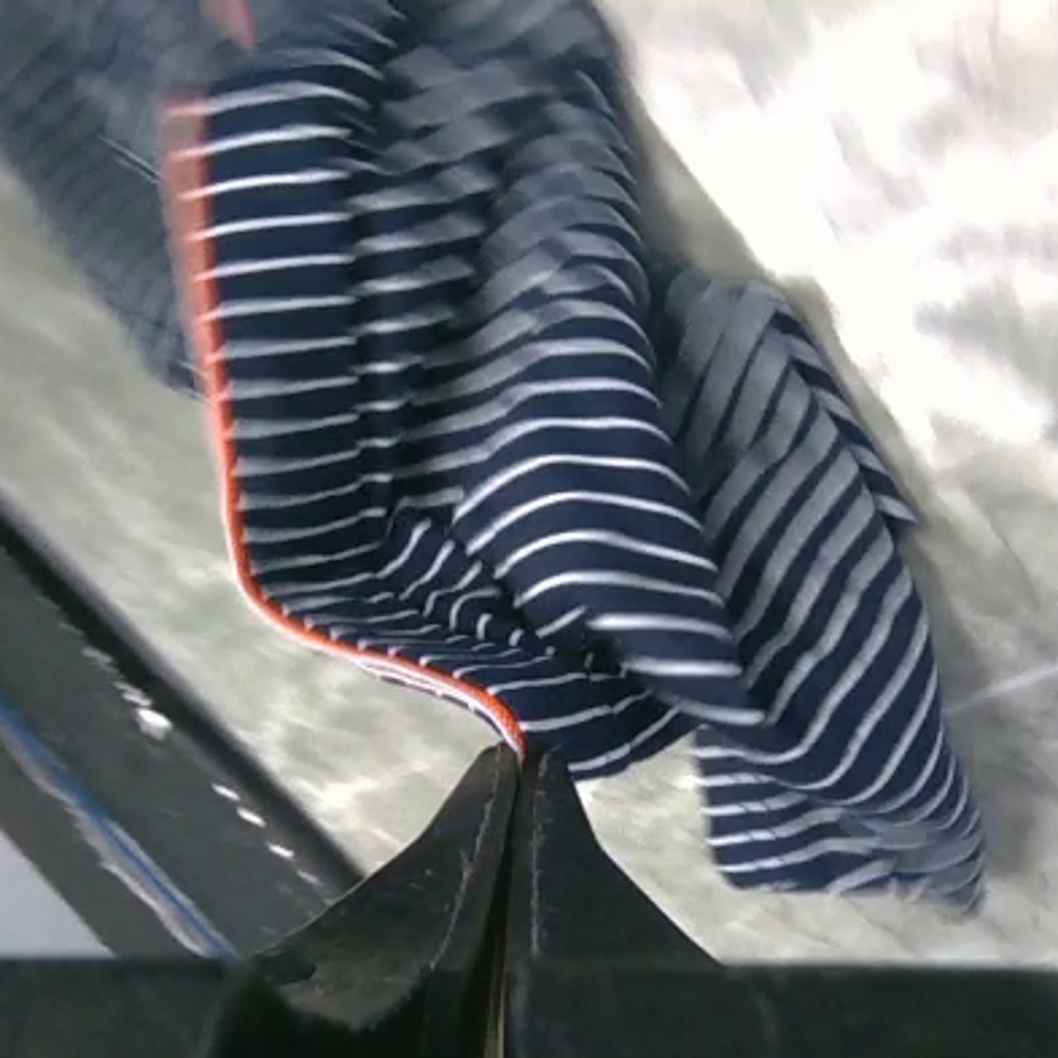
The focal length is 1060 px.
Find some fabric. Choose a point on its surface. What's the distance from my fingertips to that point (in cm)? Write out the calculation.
Where the fingertips would meet: pixel (521, 772), depth ≈ 14.9 cm
Fabric: pixel (558, 477), depth ≈ 17.8 cm
Ahead = object depth − fingertip depth = 17.8 − 14.9 = 2.9 cm
Right of the fingertips ≈ 0.5 cm
Down from the fingertips ≈ -4.6 cm
Total distance = √(ahead² + right² + down²) = √(2.9² + 0.5² + (-4.6)²) = 5.5 cm
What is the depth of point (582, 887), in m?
0.09
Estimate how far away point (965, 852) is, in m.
0.19
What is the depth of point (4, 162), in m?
0.27
